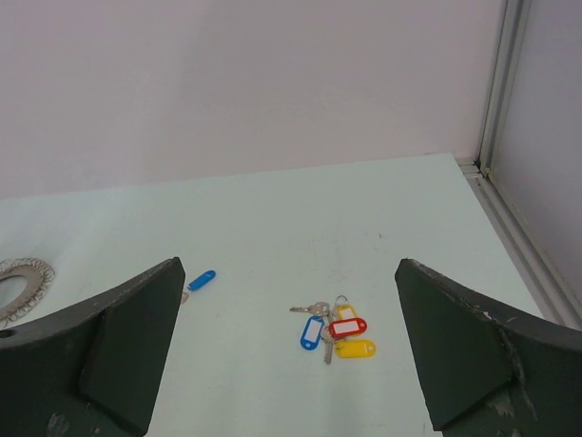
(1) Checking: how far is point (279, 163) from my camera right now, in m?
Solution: Approximately 0.777m.
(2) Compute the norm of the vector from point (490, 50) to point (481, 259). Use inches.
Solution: Looks like 13.9in.
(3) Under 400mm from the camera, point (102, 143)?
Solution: no
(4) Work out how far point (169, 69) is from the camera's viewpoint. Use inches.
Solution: Looks like 26.2in.
